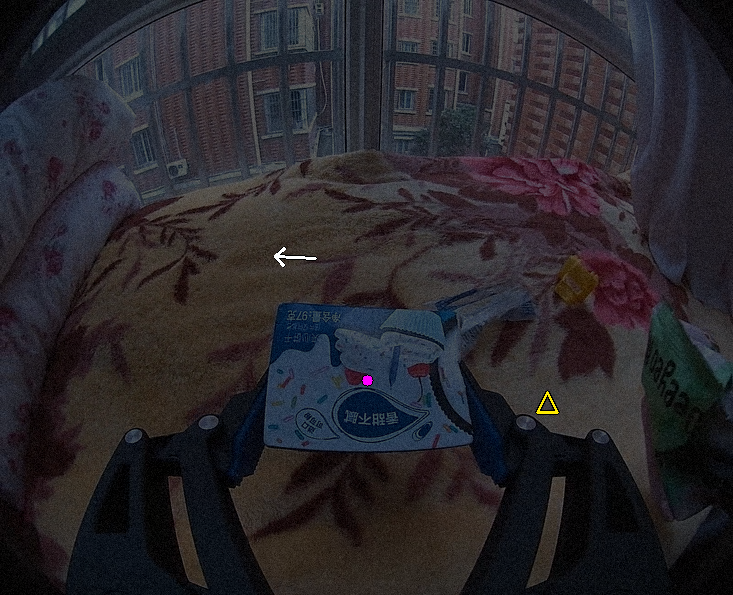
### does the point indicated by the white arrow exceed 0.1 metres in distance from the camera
yes

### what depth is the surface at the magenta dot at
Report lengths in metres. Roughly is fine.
0.09

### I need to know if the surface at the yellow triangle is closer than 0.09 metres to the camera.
no

